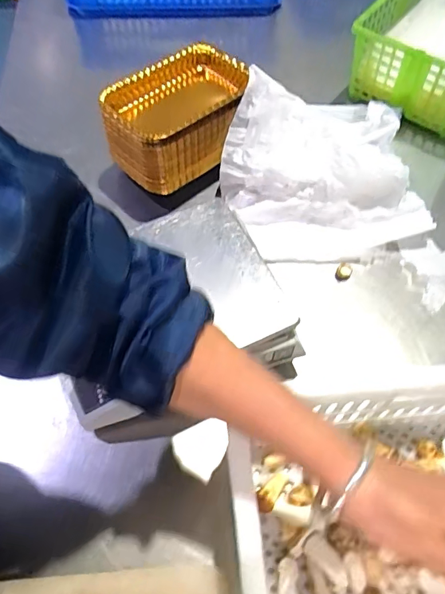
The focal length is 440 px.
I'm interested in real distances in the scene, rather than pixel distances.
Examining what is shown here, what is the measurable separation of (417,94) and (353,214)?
24.0 cm

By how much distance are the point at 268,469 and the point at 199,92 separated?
53.1 centimetres

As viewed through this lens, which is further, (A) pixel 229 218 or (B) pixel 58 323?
(A) pixel 229 218

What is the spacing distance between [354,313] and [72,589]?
0.43 metres

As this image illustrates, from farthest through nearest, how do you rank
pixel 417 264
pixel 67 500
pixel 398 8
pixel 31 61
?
1. pixel 31 61
2. pixel 398 8
3. pixel 417 264
4. pixel 67 500

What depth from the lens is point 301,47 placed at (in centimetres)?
113.8

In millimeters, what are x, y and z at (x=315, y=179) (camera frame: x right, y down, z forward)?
(120, -147, 603)

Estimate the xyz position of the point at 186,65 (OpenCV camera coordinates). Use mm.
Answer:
(-50, -313, 663)

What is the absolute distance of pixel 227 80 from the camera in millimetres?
664

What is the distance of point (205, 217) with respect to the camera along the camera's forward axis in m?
0.50

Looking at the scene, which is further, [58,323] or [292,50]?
[292,50]

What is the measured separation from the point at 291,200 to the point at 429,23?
1.362 ft

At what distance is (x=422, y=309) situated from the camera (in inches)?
21.74

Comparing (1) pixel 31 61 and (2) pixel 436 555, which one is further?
(1) pixel 31 61

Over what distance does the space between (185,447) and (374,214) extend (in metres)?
0.39

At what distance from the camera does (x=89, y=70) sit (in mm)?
1007

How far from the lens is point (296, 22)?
1.08 meters

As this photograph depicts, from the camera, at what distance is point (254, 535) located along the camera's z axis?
0.32 meters

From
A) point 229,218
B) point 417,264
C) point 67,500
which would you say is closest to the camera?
point 67,500

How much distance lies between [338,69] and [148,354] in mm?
1138

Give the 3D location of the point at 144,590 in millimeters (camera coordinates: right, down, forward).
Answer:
(-72, 271, 371)

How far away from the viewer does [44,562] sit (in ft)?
1.25

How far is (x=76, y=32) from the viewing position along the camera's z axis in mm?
939
